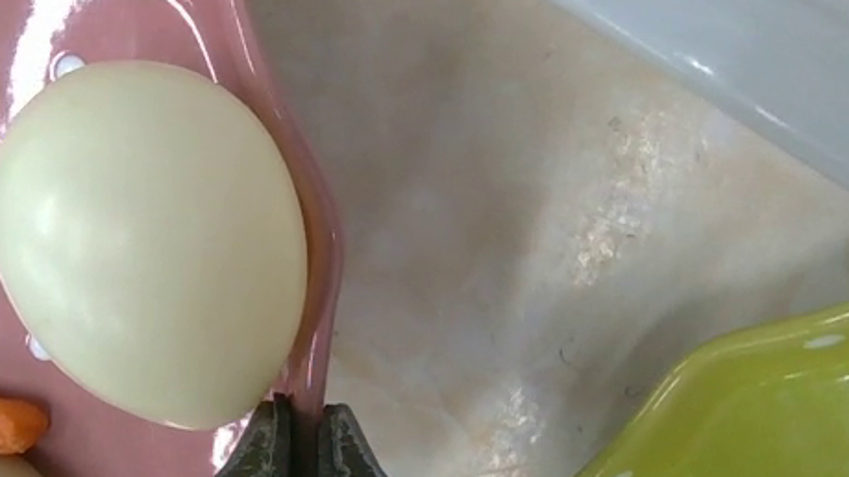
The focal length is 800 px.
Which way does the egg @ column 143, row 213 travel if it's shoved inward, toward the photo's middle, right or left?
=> Right
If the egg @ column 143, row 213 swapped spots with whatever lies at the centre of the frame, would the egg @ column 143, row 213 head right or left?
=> Right
